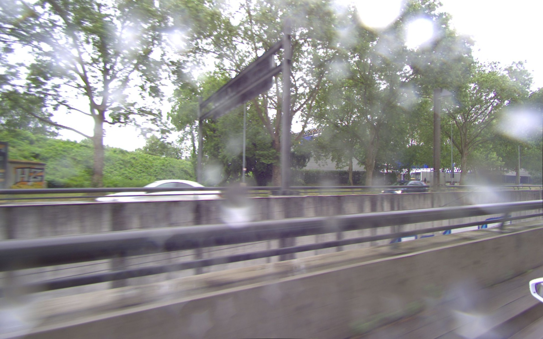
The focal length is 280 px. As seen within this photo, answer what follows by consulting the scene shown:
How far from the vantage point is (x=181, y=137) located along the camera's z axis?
53444mm

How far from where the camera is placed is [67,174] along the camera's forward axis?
26.8m

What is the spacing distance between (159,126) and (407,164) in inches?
1595

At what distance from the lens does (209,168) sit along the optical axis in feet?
125

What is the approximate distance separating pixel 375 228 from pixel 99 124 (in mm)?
19444

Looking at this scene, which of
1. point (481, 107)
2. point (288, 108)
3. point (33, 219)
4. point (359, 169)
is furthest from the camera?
point (359, 169)

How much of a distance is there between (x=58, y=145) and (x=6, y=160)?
585 inches

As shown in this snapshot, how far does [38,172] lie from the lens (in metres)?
22.1

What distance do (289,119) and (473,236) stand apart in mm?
16245

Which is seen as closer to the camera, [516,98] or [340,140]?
[340,140]

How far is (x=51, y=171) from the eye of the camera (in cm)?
2663

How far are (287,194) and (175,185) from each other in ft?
13.8

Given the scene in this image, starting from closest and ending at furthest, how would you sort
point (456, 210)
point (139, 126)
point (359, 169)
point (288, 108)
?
point (288, 108), point (456, 210), point (139, 126), point (359, 169)

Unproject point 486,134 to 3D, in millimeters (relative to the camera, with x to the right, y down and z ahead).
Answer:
(38827, -6509, 50785)

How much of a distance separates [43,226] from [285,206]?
7.45 meters

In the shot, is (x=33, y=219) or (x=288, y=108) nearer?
(x=33, y=219)

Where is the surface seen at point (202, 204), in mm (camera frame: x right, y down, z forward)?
(-2446, 1074, 9567)

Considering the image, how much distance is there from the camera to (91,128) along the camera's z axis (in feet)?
64.4

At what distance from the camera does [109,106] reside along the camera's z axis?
21.4 metres

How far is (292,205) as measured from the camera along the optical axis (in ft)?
36.4

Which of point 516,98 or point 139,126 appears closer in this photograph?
point 139,126

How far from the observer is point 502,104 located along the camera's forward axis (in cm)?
4382

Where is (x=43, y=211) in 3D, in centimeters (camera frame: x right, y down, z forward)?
(-613, 101, 740)
